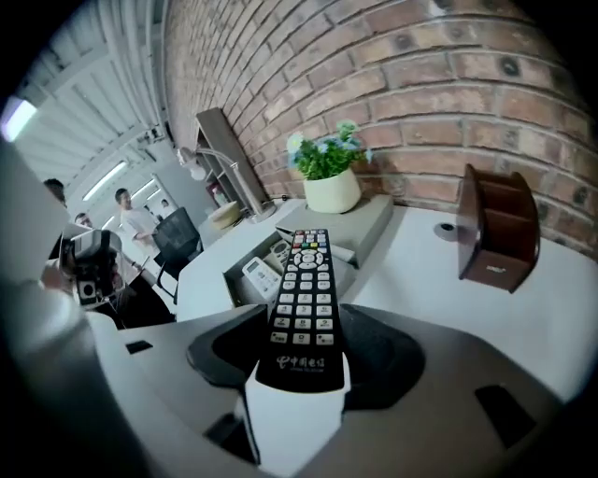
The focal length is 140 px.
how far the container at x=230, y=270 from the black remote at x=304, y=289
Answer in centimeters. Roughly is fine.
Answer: 27 cm
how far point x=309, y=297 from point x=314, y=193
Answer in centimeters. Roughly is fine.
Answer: 25 cm
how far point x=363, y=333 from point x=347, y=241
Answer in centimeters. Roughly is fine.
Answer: 17 cm
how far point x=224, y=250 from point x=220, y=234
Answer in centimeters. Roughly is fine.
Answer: 27 cm
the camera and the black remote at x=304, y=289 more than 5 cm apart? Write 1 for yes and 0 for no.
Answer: 1
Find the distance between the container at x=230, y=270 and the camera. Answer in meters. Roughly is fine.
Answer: 0.32 m
